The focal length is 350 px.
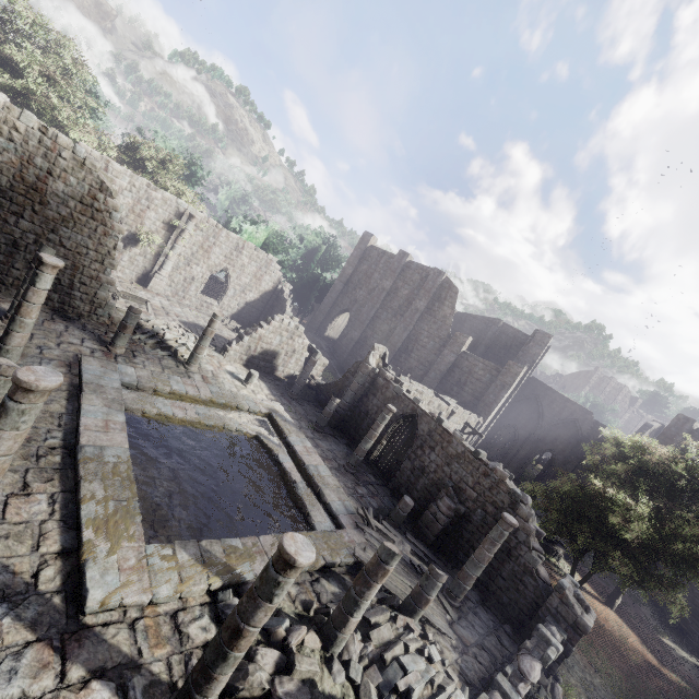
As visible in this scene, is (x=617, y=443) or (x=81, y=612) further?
(x=617, y=443)

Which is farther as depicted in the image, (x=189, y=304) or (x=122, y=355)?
(x=189, y=304)

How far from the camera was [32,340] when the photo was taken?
1302 cm

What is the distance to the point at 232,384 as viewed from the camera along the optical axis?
19344 millimetres

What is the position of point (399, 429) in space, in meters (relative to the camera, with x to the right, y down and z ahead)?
(2.84, 4.59, 20.00)

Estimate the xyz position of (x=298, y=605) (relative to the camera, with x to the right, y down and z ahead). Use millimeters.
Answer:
(-1368, 6899, 9414)

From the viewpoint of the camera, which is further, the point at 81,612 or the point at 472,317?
the point at 472,317

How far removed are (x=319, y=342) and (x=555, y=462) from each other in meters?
26.4

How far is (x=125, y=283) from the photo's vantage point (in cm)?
2453

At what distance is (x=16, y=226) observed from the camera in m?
14.1

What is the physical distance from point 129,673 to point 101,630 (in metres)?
0.92

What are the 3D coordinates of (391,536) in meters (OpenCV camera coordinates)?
(1.71, 7.63, 14.24)

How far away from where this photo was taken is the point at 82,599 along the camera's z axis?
652 centimetres

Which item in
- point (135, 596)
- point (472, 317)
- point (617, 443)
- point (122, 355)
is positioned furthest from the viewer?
point (472, 317)

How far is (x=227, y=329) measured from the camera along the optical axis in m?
28.7

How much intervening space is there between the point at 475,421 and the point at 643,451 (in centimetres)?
1067

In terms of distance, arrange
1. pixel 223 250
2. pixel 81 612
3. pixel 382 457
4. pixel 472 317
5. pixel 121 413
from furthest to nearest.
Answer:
pixel 472 317 → pixel 223 250 → pixel 382 457 → pixel 121 413 → pixel 81 612

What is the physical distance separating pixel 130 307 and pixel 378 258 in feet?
84.5

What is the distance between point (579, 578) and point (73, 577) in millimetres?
28110

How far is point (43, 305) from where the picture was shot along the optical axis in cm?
1570

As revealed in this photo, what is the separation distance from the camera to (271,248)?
3278cm

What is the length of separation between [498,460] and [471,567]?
2693 centimetres

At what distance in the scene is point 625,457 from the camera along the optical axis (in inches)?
870
